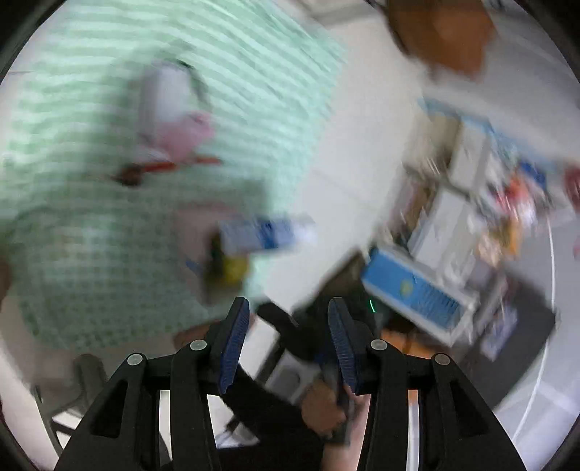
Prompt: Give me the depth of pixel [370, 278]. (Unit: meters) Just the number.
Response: 1.154

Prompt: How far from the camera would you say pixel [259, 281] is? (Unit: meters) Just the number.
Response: 0.622

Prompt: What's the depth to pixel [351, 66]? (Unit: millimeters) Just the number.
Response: 482

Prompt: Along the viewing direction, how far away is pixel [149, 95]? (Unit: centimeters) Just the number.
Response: 22.0

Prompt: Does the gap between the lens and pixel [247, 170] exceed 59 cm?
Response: no

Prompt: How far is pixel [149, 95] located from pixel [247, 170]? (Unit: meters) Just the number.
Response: 0.234

